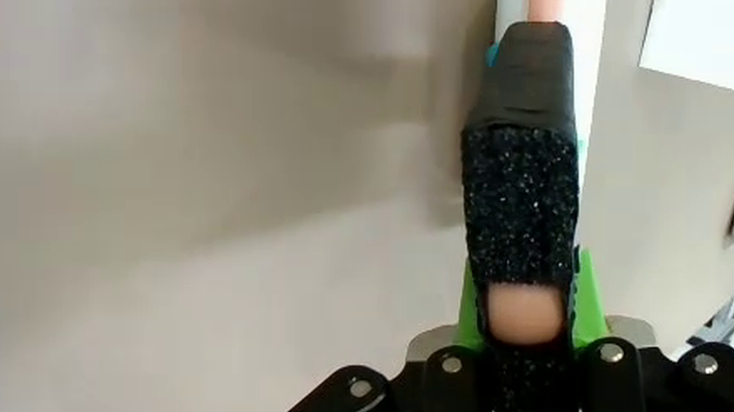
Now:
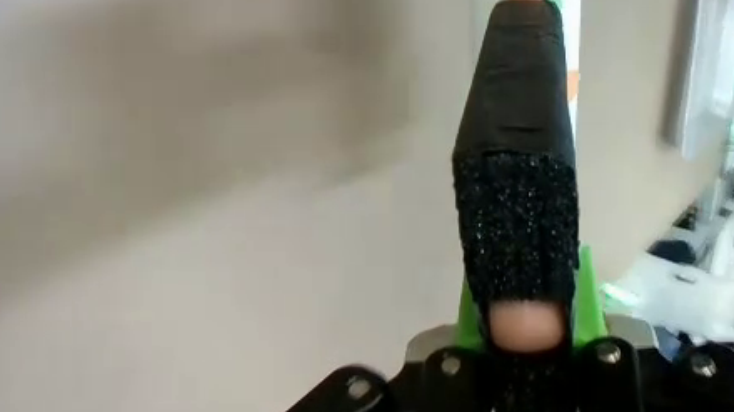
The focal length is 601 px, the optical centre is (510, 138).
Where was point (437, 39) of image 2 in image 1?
[613, 124]
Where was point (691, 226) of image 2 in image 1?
[712, 325]
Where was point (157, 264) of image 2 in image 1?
[397, 277]
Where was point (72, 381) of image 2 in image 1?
[298, 371]
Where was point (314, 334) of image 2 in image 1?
hidden
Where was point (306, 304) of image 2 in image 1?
hidden
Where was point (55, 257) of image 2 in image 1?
[329, 257]
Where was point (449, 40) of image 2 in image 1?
[619, 126]
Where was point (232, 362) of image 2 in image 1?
hidden
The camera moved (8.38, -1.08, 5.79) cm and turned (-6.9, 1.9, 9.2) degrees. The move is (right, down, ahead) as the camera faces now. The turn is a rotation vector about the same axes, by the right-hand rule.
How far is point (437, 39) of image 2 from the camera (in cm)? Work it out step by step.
In image 1: (613, 124)
Lens distortion: small
With the camera's turn undone = (613, 124) rotated by (6.9, -1.9, -9.2) degrees = (584, 37)
Parallax in x = 584 - 437 = 147 px
Pixels from centre = 584 - 510 = 74 px
Depth = (focal length * move right - pixels from centre * move ahead) / parallax = (601 * 8.38 - 74 * 5.79) / 147 = (5036.38 - 428.46) / 147 = 4607.92 / 147 = 31.3 cm
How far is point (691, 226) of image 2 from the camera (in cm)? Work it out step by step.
In image 1: (712, 325)
Lens distortion: too large to triangulate
Depth by eye ≈ 224.8 cm
